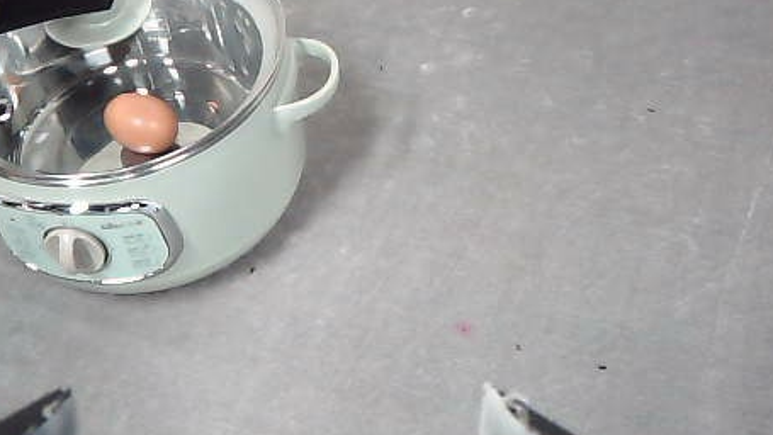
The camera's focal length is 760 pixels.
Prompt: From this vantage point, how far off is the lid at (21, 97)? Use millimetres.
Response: Its depth is about 544 millimetres.

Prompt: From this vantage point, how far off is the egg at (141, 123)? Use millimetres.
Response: Its depth is about 519 millimetres.

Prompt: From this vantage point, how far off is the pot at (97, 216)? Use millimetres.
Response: Its depth is about 458 millimetres.

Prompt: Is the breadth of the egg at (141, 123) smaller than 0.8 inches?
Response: No

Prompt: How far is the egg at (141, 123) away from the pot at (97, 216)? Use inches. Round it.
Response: Looks like 4 inches.

